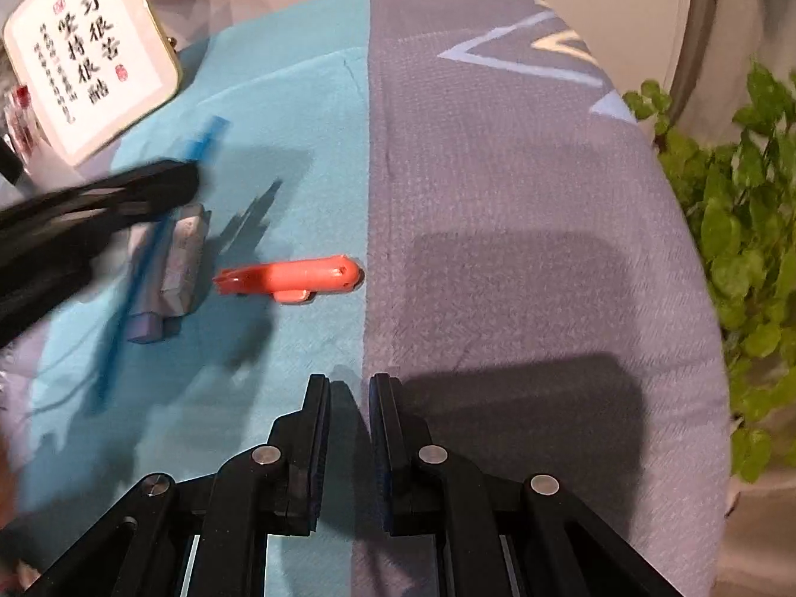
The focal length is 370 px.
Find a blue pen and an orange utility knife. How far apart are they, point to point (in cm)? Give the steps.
Blue pen: pixel (142, 277), depth: about 17.7 cm
Orange utility knife: pixel (290, 277), depth: about 15.0 cm
Difference across the image: about 9.0 cm
Depth difference = 17.7 - 15.0 = 2.7 cm
Total distance = sqrt(difference across the image^2 + depth difference^2) = sqrt(9.0^2 + 2.7^2) = 9.4 cm
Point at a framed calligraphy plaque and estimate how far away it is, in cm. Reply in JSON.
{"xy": [94, 45], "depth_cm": 24.3}
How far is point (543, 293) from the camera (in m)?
0.124
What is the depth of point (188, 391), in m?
0.152
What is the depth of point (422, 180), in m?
0.163
